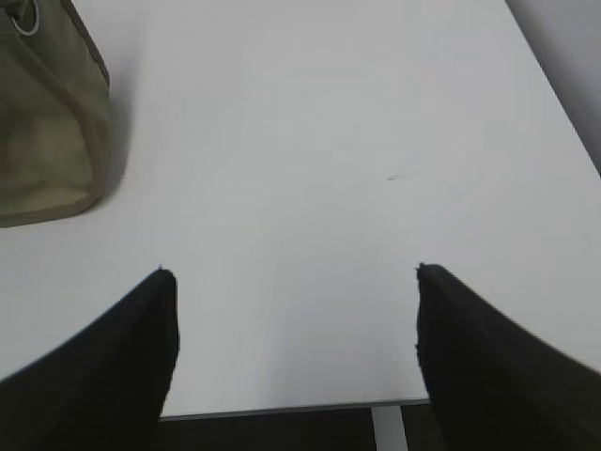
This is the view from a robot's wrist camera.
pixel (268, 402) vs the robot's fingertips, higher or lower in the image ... lower
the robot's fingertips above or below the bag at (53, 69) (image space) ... below
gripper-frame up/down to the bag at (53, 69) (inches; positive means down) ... -1.0
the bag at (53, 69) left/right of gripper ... left
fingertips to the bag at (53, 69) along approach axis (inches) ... 10.2
